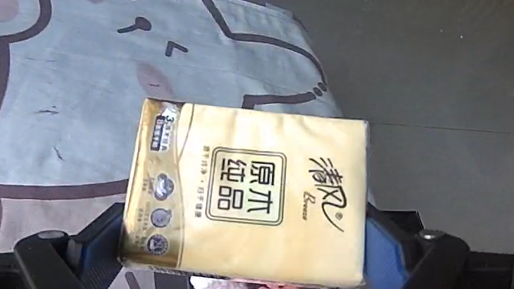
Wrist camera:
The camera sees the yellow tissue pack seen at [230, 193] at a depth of 5 inches.
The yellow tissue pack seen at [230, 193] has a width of 2 inches.
